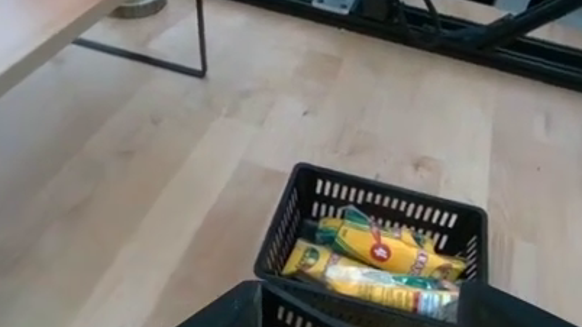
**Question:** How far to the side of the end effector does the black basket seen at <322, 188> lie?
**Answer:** 0.6 cm left

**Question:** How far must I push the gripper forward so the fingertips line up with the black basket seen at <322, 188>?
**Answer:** about 26.9 cm

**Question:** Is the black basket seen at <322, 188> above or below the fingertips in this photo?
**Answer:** above

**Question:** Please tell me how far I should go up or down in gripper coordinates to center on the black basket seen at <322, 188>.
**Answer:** 5.5 cm down

